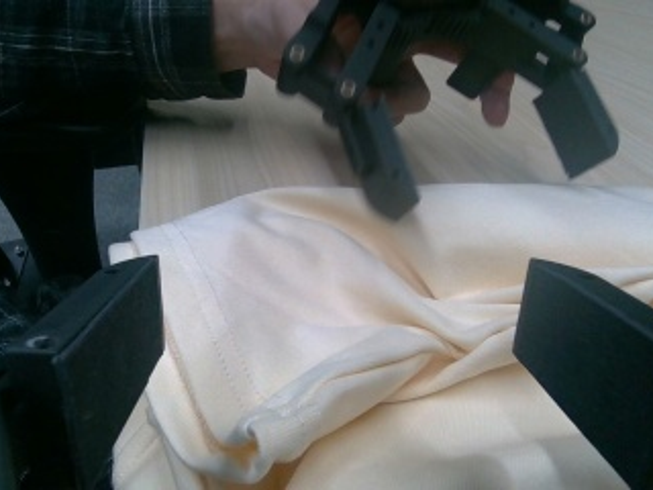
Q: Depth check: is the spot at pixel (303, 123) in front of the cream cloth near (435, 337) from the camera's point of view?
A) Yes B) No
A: B
